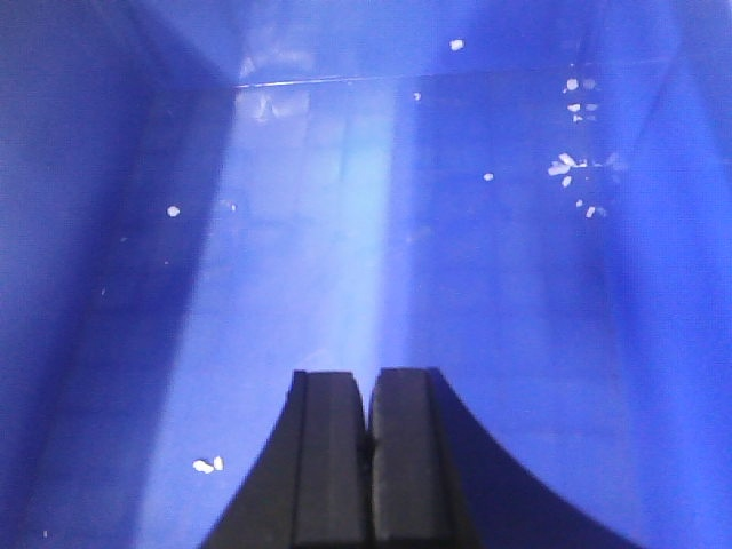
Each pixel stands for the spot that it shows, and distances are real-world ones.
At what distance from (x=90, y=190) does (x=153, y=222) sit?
42mm

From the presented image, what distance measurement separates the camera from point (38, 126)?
1.043ft

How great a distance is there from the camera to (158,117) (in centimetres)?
41.9

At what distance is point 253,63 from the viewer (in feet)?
1.333

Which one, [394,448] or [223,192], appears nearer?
[394,448]

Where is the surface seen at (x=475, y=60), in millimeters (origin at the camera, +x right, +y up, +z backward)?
(75, 135, -392)

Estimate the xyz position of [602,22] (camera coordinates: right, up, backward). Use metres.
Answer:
(0.140, 0.139, -0.340)

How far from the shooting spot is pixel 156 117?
1.375 ft

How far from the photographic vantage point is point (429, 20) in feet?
1.211

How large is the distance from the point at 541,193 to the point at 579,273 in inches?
2.25

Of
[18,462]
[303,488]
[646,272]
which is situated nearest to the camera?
[303,488]

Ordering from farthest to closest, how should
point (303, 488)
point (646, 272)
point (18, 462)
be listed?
point (18, 462) > point (646, 272) > point (303, 488)

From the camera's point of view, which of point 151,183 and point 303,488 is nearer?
point 303,488

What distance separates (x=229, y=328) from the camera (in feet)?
1.086

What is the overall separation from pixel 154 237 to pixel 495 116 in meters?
0.238

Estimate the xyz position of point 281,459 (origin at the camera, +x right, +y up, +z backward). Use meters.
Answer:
(-0.012, -0.030, -0.083)

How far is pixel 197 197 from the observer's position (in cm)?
38.1

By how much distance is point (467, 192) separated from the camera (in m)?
0.354

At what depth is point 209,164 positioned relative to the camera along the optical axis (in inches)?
15.50

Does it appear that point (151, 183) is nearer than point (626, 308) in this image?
No

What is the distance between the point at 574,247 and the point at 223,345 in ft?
0.685

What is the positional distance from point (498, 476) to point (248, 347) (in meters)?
0.262

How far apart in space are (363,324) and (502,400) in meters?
0.085
